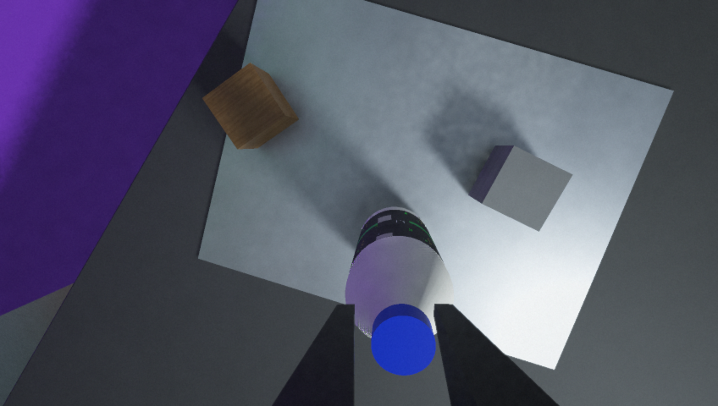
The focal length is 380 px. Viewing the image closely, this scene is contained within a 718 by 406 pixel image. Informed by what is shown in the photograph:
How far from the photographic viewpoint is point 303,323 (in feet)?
1.263

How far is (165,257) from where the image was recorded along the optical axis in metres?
0.384

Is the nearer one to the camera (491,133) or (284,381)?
(491,133)

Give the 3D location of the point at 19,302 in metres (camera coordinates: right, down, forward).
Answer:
(-0.733, 0.215, 0.811)

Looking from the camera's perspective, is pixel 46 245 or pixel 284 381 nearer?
pixel 284 381

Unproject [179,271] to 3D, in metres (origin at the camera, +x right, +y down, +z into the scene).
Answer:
(-0.185, 0.070, 0.386)

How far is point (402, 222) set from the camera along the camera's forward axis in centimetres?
28.6

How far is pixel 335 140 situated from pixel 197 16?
1.909 feet

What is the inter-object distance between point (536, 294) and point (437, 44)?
252mm

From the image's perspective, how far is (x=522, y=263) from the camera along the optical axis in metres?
0.357

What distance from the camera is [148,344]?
40.2cm

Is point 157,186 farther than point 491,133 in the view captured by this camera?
Yes

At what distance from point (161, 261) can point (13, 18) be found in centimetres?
35.6

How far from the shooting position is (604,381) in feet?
1.220

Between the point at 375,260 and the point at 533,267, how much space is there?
20.9 cm

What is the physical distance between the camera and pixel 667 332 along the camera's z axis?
0.360m

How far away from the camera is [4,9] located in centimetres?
43.4
